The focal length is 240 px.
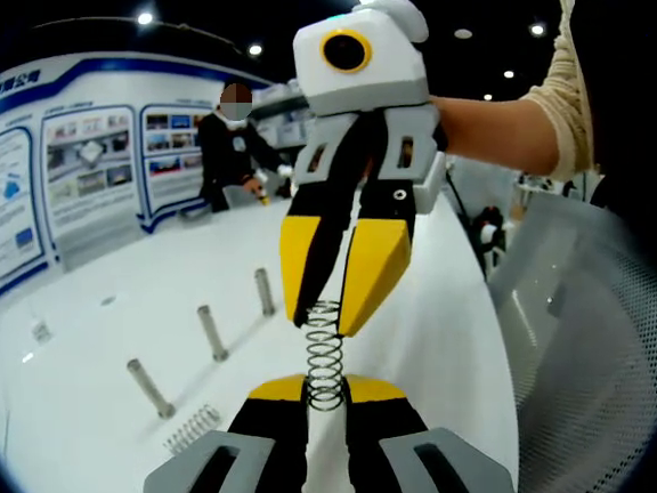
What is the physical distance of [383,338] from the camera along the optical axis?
0.23 m

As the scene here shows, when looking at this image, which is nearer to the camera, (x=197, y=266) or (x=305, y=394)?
(x=305, y=394)

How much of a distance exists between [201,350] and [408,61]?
11.68 inches

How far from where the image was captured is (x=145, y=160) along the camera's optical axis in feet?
5.34

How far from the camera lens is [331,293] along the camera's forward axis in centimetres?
32.2

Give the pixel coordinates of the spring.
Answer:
[323, 356]

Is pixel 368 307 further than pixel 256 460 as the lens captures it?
Yes

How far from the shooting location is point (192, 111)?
196.2cm

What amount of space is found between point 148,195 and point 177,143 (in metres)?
0.60

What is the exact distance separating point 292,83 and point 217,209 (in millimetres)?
1785

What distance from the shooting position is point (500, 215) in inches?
37.12

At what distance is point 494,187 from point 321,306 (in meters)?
1.26

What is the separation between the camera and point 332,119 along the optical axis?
14.2 cm

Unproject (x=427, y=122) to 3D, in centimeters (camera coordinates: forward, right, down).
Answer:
(11.2, 5.4, -6.8)

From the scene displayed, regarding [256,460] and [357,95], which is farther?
[357,95]

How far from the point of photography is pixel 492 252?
0.85 m

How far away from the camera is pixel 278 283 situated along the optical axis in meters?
0.36

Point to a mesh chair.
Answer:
(591, 360)

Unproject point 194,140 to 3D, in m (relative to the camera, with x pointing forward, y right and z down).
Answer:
(2.075, -1.378, -1.125)
